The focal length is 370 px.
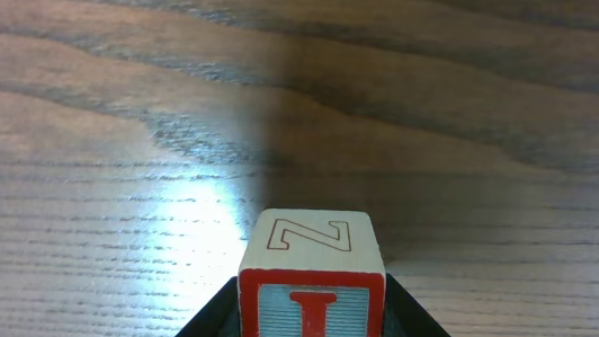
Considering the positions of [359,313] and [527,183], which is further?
[527,183]

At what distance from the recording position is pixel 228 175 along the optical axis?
10.0 centimetres

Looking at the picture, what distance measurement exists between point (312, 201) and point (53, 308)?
9.0 cm

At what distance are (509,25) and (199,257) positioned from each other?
0.334 feet

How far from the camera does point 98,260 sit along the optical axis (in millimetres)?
110

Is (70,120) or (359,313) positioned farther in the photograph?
(70,120)

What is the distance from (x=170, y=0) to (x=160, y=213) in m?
0.056

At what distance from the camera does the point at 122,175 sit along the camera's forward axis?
0.102 meters

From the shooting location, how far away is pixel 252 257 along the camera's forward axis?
0.077m

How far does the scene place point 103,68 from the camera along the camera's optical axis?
0.307ft

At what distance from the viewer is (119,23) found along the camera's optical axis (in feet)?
0.297

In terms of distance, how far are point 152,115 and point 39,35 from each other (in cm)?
3.3

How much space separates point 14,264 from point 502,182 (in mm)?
145

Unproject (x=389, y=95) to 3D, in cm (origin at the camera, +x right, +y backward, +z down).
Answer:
(2.3, -9.2, -1.8)

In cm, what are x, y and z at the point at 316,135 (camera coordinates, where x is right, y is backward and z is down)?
(0.5, -9.6, -0.9)

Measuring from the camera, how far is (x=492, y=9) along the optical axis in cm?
8.5

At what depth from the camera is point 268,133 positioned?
9.6 centimetres

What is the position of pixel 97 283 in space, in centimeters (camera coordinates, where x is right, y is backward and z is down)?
(-6.2, -11.2, 3.5)

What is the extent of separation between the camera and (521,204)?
9.8 centimetres
